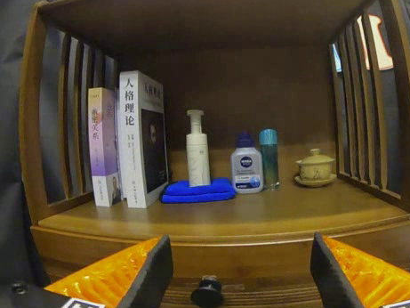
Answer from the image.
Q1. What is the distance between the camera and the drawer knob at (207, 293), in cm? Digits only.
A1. 30.5

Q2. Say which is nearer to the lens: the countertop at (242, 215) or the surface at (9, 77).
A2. countertop at (242, 215)

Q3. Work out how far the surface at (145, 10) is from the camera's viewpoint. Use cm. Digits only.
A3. 42.9

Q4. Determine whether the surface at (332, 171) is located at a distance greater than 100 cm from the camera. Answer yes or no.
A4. No.

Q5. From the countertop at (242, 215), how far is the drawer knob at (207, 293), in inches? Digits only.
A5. 6.1

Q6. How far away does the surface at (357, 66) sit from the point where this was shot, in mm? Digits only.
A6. 467

